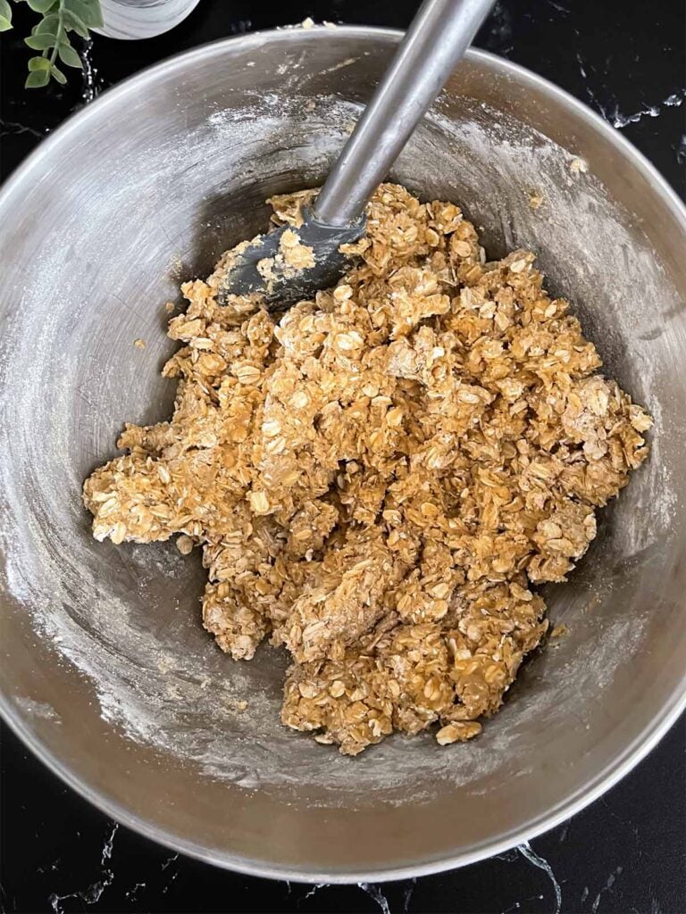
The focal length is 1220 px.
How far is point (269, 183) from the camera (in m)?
0.460
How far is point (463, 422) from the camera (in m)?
0.439
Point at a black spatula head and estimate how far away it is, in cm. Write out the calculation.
Pixel: (289, 262)
Opposite edges: (220, 288), (363, 233)
Size in the image = √((363 - 220)² + (288 - 233)²) = 153 px
Physical size ≈ 5.7 cm
Distance from the camera = focal length × physical size / size in the image = 1220 × 5.7 / 153 = 45.5 cm
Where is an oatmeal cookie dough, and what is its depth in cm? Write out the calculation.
Pixel: (381, 472)
Opposite edges: (286, 719), (472, 226)
Size in the image = √((472 - 286)² + (719 - 226)²) = 527 px
Physical size ≈ 19.1 cm
Distance from the camera = focal length × physical size / size in the image = 1220 × 19.1 / 527 = 44.2 cm
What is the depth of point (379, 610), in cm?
44.2
